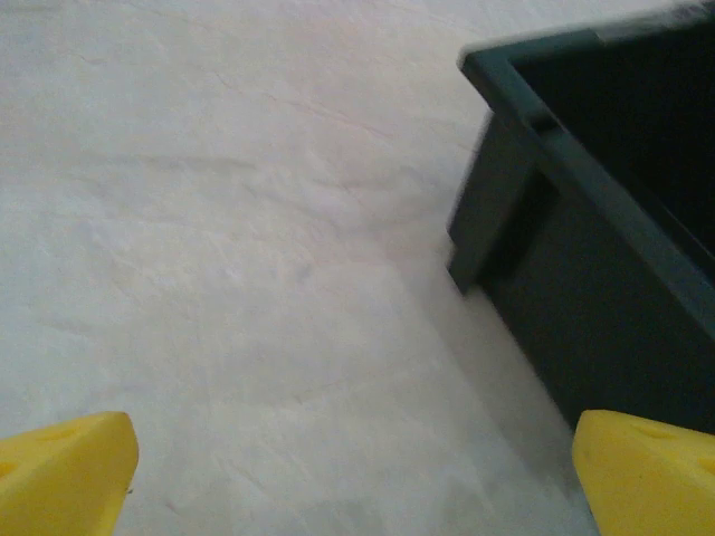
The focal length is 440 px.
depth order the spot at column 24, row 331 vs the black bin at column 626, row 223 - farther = The spot at column 24, row 331
